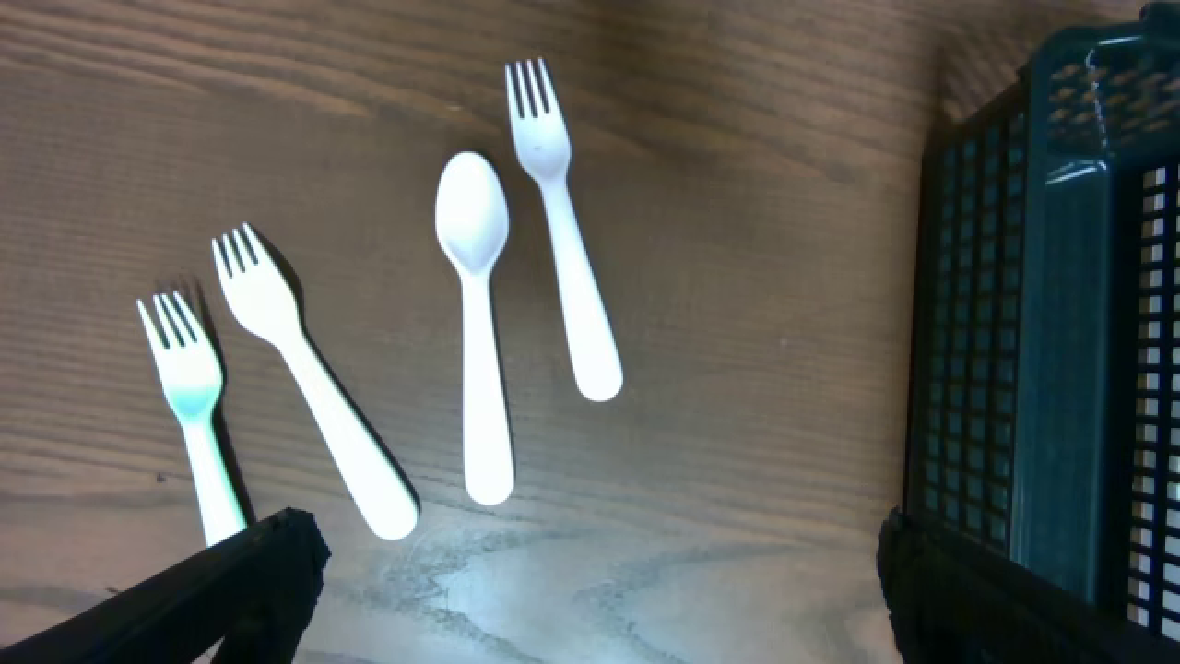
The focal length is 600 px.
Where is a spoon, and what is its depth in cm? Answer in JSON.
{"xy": [469, 203], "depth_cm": 27.4}
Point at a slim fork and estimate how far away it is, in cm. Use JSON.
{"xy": [535, 111], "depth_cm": 28.2}
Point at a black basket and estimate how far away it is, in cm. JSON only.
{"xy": [1088, 342], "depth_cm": 30.0}
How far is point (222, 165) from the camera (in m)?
0.274
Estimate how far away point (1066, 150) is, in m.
0.295
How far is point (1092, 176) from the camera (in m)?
0.302
